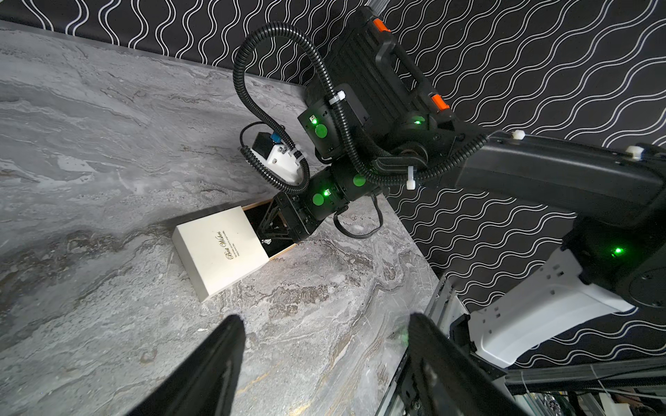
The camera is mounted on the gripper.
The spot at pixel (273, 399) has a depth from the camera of 0.291 m.
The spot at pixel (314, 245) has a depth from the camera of 0.460 m.
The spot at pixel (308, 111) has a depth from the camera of 0.254 m.
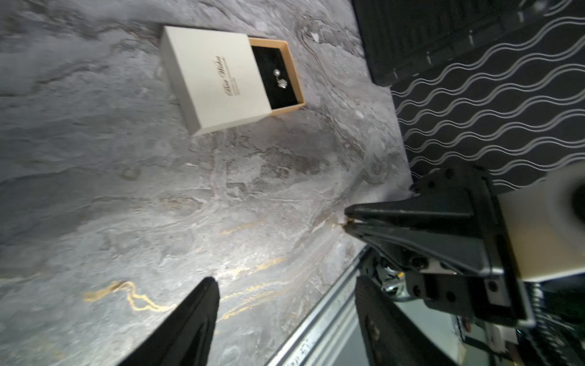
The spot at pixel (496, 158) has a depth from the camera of 0.512 m.
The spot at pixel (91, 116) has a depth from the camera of 0.174 m.
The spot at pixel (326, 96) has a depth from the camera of 0.393 m.
